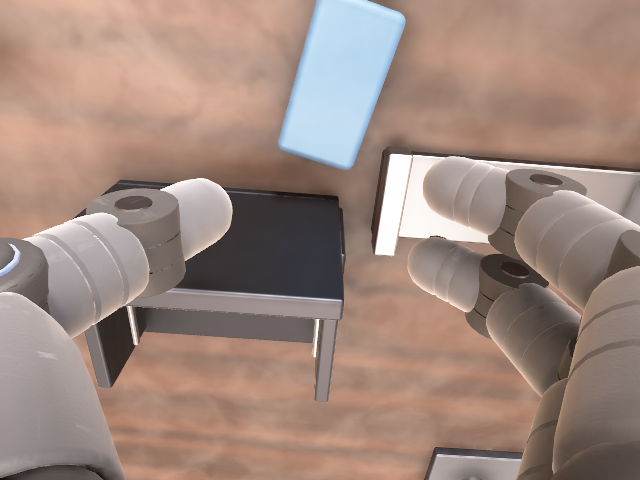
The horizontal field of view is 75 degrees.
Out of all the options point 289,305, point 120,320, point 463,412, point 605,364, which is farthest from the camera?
point 463,412

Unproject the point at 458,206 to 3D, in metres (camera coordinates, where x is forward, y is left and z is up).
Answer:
(0.129, -0.043, 0.010)

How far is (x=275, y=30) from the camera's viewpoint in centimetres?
24.1

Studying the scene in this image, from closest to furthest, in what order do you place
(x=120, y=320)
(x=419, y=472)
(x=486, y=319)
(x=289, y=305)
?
1. (x=486, y=319)
2. (x=289, y=305)
3. (x=120, y=320)
4. (x=419, y=472)

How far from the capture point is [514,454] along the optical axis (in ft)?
1.363

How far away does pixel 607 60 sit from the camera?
24.5 centimetres

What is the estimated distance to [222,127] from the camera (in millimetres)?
268

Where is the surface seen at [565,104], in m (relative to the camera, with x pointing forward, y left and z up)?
(0.258, -0.151, 0.083)

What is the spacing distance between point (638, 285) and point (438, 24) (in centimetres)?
20.9

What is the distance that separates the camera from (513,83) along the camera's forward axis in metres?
0.252

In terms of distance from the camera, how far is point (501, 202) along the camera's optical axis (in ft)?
0.395

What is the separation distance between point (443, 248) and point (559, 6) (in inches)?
7.17

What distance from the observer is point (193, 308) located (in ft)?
0.614

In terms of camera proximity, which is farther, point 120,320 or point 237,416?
point 237,416

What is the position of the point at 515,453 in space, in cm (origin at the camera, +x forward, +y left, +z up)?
(41.6, -19.4, -21.2)

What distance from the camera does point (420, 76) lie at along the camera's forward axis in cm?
25.1

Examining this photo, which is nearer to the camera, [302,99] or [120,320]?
[302,99]

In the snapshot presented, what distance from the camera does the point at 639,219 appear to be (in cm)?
26.6

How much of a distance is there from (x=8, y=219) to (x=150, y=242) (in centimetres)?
26.0

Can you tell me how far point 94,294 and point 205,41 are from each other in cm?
19.3

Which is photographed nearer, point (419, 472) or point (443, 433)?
point (443, 433)

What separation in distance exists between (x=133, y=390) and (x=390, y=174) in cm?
30.8

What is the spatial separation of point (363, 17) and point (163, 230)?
164 mm
